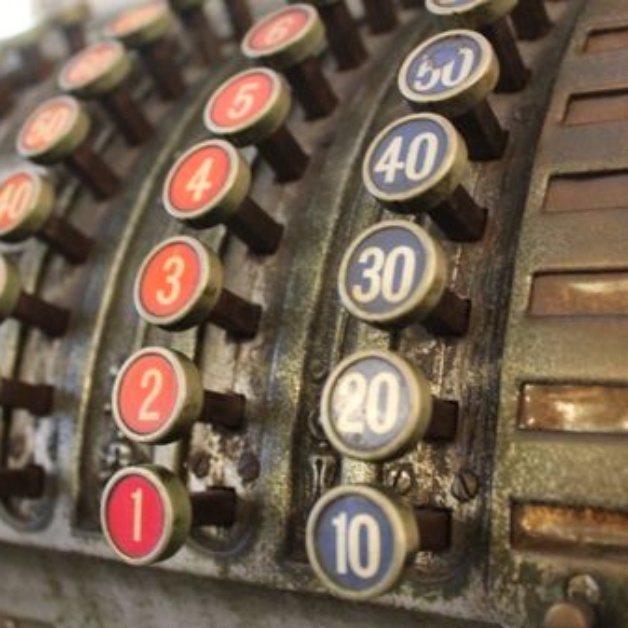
- the cash register key near column 369, row 539 breadth: 0.7 inches
